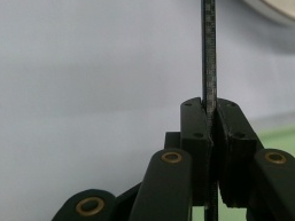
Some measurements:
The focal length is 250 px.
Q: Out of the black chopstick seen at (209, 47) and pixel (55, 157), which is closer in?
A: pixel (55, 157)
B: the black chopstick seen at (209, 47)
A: B: the black chopstick seen at (209, 47)
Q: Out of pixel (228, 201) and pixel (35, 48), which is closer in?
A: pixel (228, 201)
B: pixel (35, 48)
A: A: pixel (228, 201)
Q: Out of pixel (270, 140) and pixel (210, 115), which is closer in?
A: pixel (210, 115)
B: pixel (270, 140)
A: A: pixel (210, 115)
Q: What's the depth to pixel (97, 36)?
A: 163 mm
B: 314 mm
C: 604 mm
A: A: 163 mm
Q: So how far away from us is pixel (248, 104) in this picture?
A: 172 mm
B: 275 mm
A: A: 172 mm
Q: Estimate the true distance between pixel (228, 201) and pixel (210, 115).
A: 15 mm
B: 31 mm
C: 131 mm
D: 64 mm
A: B: 31 mm
